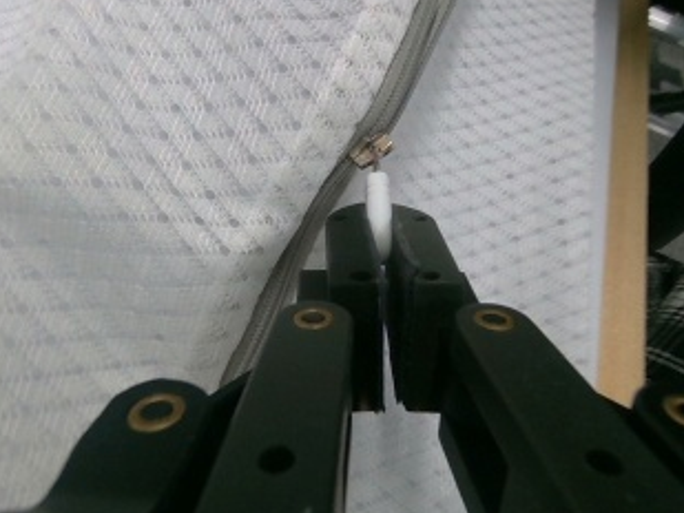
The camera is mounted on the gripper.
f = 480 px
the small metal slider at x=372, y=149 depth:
14.3cm
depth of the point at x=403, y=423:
12.6cm
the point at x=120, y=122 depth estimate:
13.9cm
